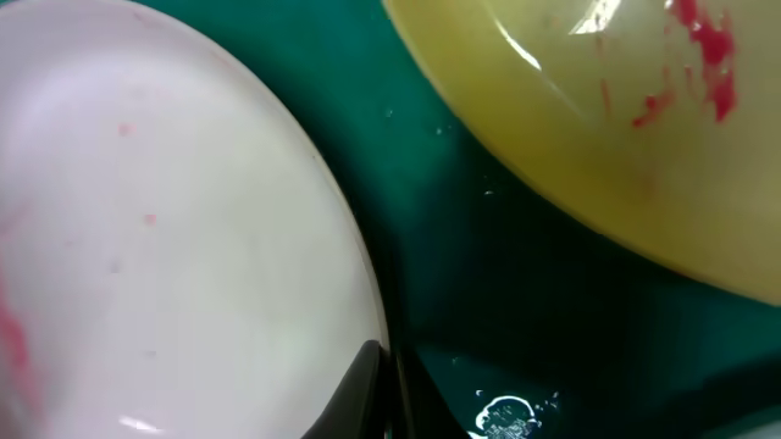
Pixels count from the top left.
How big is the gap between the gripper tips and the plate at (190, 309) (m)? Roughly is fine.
about 0.07 metres

